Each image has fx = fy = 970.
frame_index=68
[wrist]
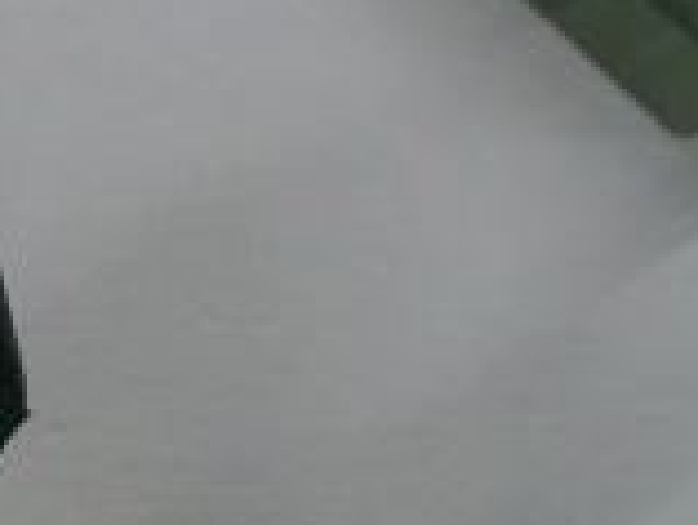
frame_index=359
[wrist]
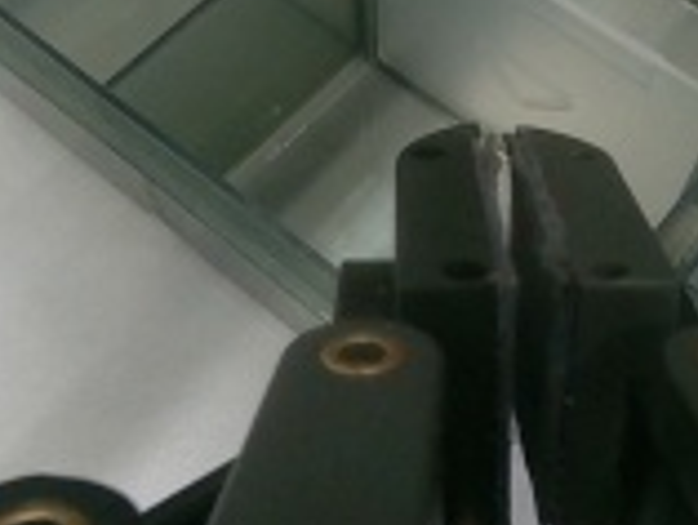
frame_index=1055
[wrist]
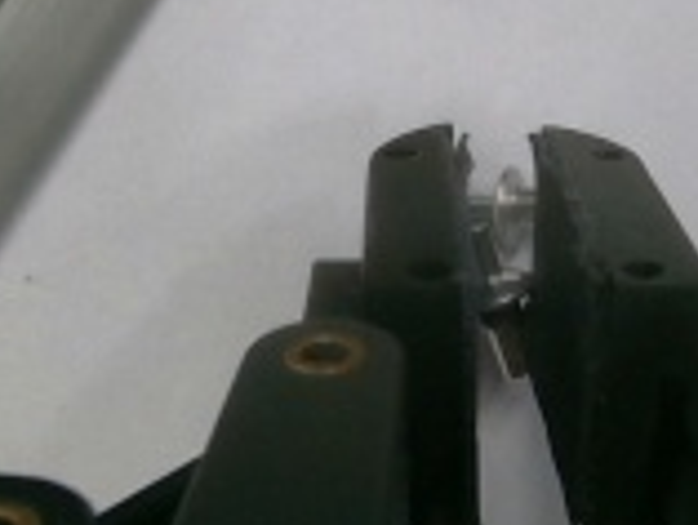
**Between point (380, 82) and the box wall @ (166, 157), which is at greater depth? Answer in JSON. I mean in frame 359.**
{"answer": "point (380, 82)"}

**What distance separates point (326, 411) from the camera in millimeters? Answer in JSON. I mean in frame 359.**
{"answer_mm": 67}

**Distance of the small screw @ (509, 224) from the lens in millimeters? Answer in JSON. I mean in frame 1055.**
{"answer_mm": 105}

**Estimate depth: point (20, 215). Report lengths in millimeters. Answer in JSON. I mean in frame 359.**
{"answer_mm": 163}

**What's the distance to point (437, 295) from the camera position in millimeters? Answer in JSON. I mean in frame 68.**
{"answer_mm": 205}

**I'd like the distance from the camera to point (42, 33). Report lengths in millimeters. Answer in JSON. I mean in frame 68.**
{"answer_mm": 249}

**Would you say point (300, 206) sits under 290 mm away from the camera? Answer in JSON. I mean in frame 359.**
{"answer": true}

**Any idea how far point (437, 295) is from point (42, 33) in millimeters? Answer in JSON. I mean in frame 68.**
{"answer_mm": 122}

